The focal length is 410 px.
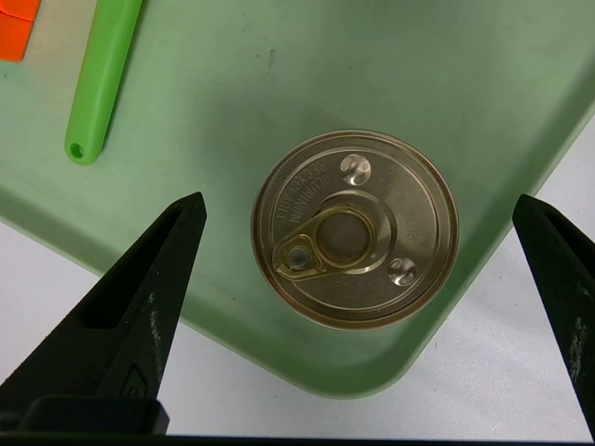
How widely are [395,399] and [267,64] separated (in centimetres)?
15.8

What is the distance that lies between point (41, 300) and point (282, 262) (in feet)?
0.46

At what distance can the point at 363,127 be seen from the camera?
0.16 metres

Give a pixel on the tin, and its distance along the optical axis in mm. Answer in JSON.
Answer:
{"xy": [354, 228], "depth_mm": 129}

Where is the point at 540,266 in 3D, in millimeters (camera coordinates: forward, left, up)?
(105, -66, -12)

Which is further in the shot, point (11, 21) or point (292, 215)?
point (11, 21)

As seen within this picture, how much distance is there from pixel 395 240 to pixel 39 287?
0.574ft

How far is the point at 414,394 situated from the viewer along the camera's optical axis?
0.601ft

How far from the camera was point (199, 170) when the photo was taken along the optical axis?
6.89 inches

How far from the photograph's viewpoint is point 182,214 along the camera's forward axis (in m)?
0.11

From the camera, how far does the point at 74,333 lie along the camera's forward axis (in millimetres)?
77

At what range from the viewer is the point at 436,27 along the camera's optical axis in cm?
15.0

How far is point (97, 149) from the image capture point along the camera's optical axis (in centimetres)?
17.0

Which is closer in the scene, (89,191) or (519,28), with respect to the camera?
(519,28)

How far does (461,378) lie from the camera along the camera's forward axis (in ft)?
0.58

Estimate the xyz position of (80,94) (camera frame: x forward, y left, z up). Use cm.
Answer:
(16.2, 8.4, 5.0)

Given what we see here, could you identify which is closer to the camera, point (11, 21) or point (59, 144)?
point (11, 21)

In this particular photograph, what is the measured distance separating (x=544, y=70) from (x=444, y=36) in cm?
4.0
